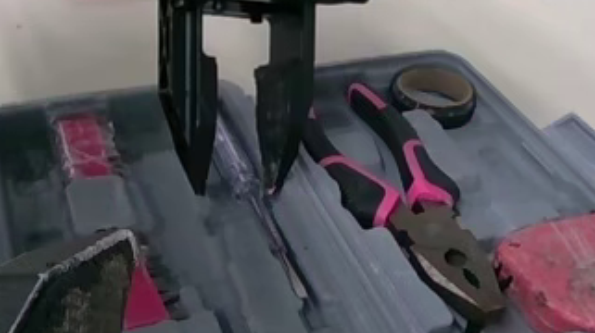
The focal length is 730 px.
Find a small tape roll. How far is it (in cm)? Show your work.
Location: (443, 93)
Edges: (396, 77), (473, 109)
Span in pixels = √((473 - 396)² + (109 - 77)²) = 83 px
Physical span ≈ 4.3 cm
Distance from the camera = focal length × physical span / span in pixels = 730 × 4.3 / 83 = 37.8 cm
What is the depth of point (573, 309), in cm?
25.5
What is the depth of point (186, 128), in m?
0.276
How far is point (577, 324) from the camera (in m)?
0.252
